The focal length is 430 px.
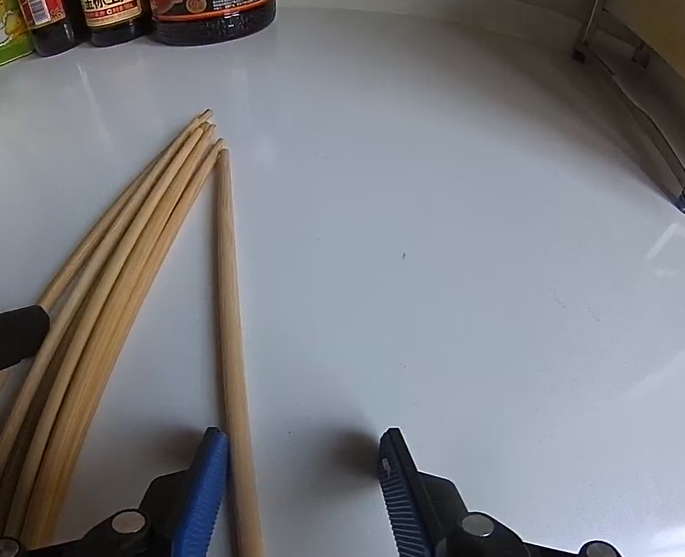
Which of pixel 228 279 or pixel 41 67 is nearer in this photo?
pixel 228 279

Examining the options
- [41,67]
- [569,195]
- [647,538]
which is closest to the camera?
[647,538]

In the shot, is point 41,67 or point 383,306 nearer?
point 383,306

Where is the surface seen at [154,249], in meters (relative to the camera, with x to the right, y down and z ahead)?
(-0.073, -0.013, 0.157)

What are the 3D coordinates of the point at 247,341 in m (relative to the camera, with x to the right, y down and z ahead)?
(-0.032, 0.021, 0.140)

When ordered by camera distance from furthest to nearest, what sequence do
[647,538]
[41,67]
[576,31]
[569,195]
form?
[576,31] → [41,67] → [569,195] → [647,538]

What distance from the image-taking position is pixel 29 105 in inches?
9.52

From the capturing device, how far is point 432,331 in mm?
148

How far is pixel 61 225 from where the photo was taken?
16.7 cm

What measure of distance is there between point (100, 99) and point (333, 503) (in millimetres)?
274

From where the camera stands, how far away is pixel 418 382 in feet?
0.447

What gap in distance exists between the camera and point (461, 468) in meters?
0.120

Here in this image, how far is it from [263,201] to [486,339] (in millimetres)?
106

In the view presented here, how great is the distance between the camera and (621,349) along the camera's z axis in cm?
15.1

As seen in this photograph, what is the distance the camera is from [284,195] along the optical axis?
18.2 centimetres

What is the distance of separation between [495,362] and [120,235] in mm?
154

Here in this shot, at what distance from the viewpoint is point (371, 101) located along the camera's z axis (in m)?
0.235

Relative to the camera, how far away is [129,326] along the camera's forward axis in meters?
0.139

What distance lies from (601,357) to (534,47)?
32.4 cm

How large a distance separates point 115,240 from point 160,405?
0.074m

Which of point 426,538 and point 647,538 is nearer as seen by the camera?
point 426,538

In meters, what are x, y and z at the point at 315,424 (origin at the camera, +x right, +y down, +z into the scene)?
(-0.008, 0.044, 0.125)

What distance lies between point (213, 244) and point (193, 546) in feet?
0.385
